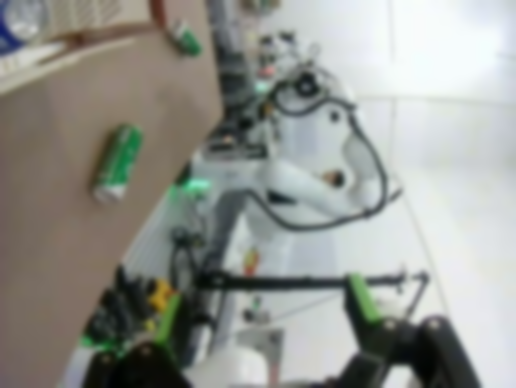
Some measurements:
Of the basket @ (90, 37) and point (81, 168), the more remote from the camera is point (81, 168).
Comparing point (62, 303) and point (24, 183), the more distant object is point (62, 303).
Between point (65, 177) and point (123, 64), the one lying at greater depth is point (123, 64).
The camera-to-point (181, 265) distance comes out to 99.0 centimetres.
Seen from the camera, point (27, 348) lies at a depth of 25.5 centimetres.
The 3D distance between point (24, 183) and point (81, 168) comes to 13.6 centimetres.
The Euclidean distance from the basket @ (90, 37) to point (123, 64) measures 47.0 centimetres.
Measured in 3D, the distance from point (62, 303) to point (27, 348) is 10.3 centimetres.
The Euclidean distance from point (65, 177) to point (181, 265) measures 65.4 centimetres.
